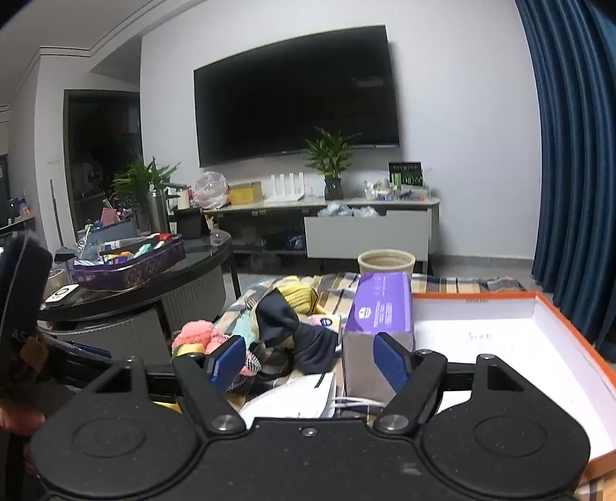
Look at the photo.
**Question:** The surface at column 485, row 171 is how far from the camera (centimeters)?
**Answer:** 142.4 cm

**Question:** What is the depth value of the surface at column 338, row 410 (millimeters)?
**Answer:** 271 mm

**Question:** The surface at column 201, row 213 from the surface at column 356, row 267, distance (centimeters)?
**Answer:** 109.5 cm

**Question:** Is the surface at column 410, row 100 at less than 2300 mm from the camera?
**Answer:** yes

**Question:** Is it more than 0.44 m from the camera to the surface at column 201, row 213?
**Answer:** yes

